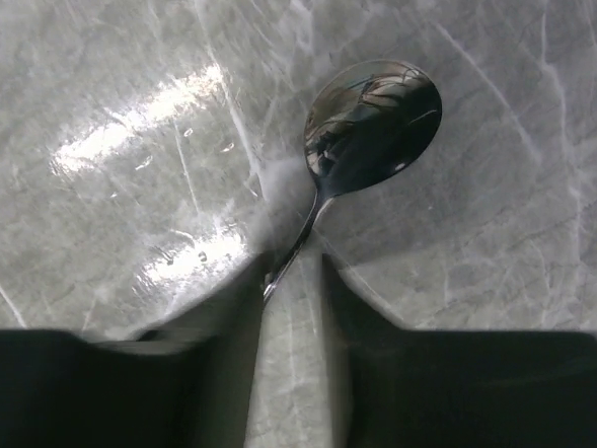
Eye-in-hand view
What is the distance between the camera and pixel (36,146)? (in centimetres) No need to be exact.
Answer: approximately 13 centimetres
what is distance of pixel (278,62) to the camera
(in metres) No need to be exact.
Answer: approximately 0.12 metres
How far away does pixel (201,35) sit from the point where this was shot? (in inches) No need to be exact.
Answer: approximately 5 inches
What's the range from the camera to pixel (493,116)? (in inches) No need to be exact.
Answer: approximately 5 inches
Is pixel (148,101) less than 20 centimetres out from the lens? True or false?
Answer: true
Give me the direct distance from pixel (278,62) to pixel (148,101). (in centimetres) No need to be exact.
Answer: approximately 4 centimetres
